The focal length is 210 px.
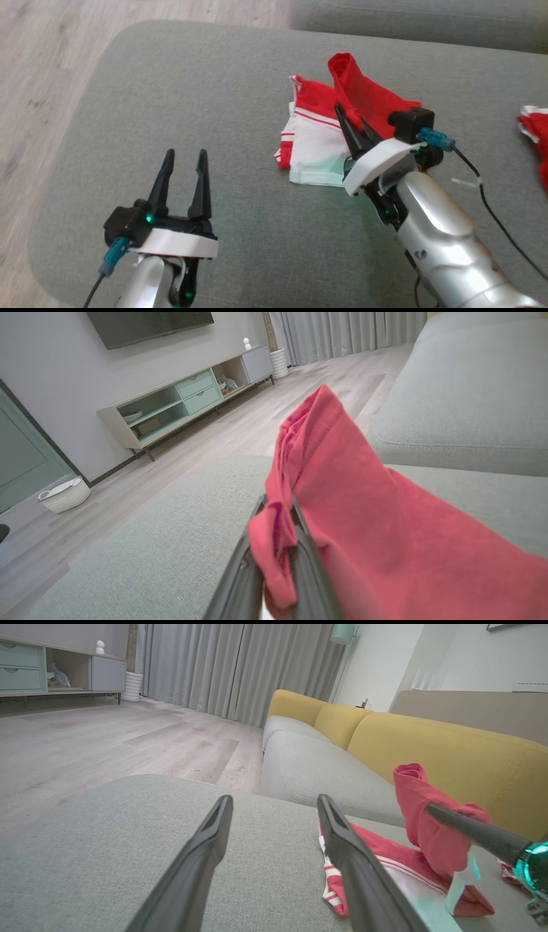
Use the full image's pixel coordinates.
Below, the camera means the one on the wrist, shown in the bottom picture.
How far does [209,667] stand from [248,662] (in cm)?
60.2

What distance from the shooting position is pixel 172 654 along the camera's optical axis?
320.2 cm

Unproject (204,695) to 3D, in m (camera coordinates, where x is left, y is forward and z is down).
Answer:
(1.110, 3.447, -1.323)

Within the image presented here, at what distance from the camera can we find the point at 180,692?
3.399m

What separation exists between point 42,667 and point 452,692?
2.687m

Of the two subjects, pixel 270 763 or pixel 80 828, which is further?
pixel 270 763

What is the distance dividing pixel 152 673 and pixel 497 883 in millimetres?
4120

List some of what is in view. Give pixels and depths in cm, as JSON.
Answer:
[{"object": "garment", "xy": [409, 882], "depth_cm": 25.5}, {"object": "grey seat", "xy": [318, 772], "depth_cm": 74.8}]

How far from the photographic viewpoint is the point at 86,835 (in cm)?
23.6

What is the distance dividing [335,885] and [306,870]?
4.0 centimetres

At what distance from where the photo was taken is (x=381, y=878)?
61 mm

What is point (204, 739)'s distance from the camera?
2055 millimetres

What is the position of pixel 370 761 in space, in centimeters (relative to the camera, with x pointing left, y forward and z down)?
(-58.6, 129.9, -9.9)

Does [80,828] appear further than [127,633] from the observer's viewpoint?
No

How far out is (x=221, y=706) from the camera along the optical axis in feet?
11.552

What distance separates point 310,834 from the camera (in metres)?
0.340

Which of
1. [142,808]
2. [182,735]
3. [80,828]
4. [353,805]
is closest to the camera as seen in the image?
[80,828]

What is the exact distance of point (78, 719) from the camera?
5.343ft
